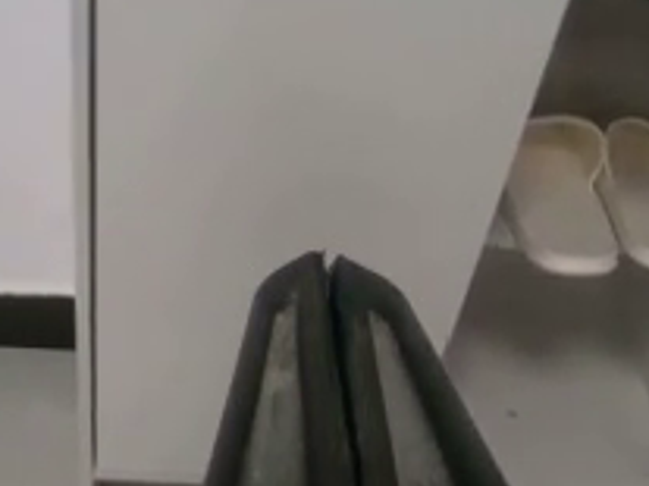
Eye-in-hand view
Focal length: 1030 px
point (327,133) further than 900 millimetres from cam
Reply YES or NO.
NO
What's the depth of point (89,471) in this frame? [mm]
I'd say 617 millimetres.
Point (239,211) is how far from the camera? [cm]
The depth is 49.6 centimetres.
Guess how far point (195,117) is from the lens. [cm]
45.6 centimetres from the camera.
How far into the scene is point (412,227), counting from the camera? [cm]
51.7 centimetres.
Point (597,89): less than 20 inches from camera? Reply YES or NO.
NO
